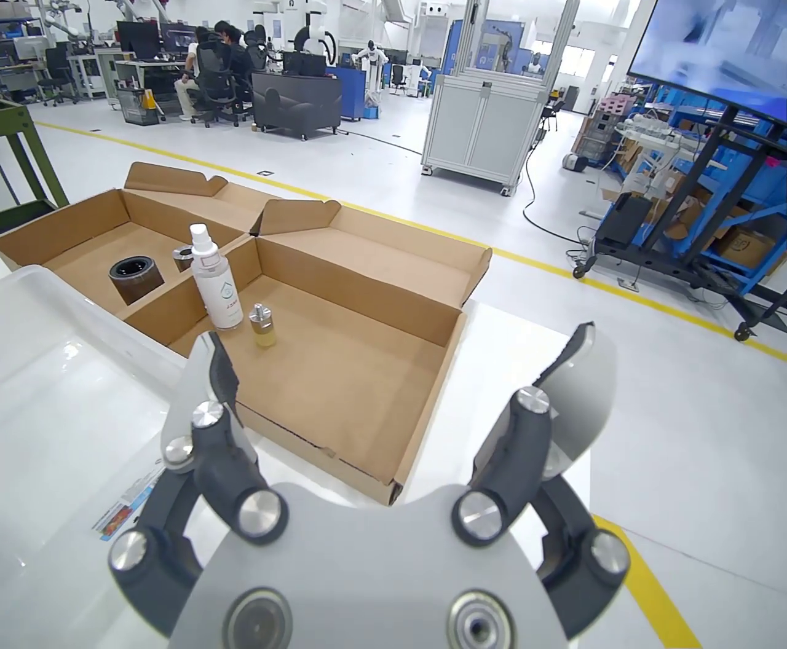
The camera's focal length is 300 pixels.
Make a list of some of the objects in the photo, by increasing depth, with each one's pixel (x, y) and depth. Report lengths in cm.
- white spray bottle: [212, 273]; 32.4 cm
- small metal cylinder: [134, 277]; 34.3 cm
- small metal cylinder: [183, 255]; 41.0 cm
- open cardboard box: [369, 319]; 42.7 cm
- open cardboard box: [152, 216]; 51.4 cm
- flat screen monitor: [141, 39]; 344.1 cm
- flat screen monitor: [176, 37]; 365.0 cm
- black office chair: [216, 97]; 368.0 cm
- black office chair: [397, 70]; 625.1 cm

